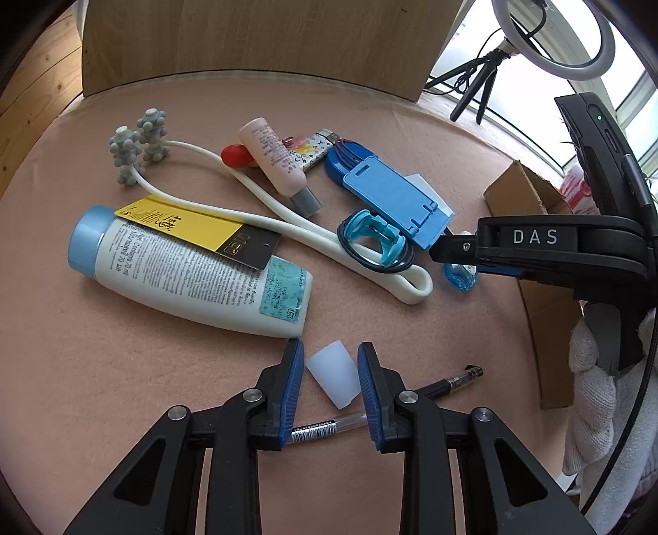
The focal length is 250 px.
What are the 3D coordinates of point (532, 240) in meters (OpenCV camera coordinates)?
(0.080, -0.016, 0.076)

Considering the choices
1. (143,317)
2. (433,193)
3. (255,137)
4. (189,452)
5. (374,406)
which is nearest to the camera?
(189,452)

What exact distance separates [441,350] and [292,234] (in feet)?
0.39

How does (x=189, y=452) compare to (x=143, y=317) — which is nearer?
(x=189, y=452)

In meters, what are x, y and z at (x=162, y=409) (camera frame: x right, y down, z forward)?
(-0.083, 0.064, 0.093)

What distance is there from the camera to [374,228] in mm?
149

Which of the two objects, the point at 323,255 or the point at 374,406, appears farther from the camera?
the point at 323,255

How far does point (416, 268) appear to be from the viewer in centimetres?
15.3

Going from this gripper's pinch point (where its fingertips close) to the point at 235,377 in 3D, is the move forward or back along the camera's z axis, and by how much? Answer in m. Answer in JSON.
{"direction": "back", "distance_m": 0.019}

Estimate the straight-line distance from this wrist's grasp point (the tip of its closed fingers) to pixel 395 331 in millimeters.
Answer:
43

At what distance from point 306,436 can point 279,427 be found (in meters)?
0.05

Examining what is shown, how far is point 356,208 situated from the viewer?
0.583 feet

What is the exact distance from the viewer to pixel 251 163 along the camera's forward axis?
0.14m

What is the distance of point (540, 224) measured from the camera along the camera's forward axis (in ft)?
0.23

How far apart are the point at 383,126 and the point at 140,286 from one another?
275mm

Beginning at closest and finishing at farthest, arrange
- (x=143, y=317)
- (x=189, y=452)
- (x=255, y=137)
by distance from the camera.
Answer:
(x=189, y=452) < (x=143, y=317) < (x=255, y=137)

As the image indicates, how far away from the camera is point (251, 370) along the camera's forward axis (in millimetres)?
115

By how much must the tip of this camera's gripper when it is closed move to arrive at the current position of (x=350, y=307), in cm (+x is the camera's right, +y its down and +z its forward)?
(1.2, -1.9, 1.4)

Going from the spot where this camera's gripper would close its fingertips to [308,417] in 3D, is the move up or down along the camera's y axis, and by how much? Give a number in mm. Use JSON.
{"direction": "down", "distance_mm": 34}

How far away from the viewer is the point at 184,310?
0.10 meters

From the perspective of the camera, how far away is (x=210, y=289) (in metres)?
0.10

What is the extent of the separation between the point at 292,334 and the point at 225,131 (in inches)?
7.12

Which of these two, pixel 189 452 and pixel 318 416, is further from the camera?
pixel 318 416

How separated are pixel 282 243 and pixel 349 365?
8.0 cm

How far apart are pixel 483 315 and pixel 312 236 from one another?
145 millimetres

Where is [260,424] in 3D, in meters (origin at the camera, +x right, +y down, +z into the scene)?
(-0.021, 0.044, 0.066)

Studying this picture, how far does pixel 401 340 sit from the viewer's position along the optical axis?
0.477 feet
